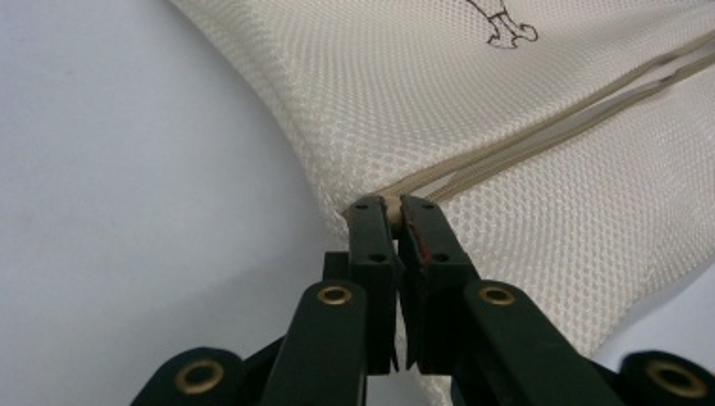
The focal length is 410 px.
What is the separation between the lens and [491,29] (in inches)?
9.89

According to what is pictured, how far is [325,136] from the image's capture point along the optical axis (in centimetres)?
15.3

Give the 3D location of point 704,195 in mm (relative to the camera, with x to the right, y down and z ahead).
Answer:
(200, -4, 238)

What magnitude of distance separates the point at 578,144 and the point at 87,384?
0.233m

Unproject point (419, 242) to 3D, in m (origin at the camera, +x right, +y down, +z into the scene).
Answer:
(0.013, 0.008, 0.088)

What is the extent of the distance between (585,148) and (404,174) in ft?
0.377

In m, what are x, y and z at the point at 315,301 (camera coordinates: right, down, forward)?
(-0.007, 0.017, 0.071)

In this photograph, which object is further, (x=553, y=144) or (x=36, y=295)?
(x=553, y=144)

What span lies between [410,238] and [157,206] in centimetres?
11.7

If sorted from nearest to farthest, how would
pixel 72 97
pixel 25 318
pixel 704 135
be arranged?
1. pixel 25 318
2. pixel 72 97
3. pixel 704 135

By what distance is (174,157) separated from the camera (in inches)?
6.94

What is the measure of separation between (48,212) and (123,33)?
0.103 meters

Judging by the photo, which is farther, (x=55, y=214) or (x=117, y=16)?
(x=117, y=16)

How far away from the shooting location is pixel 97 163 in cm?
16.8

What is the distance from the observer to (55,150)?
167 millimetres

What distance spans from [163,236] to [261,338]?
56 millimetres

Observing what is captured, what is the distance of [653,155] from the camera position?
231 mm

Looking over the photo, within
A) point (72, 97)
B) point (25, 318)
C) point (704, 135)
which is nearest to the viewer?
point (25, 318)

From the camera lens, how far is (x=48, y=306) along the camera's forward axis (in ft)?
0.453

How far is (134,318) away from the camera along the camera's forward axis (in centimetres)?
14.2

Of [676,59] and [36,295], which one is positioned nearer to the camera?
[36,295]

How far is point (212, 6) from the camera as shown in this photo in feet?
0.613

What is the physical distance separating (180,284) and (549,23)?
0.884ft
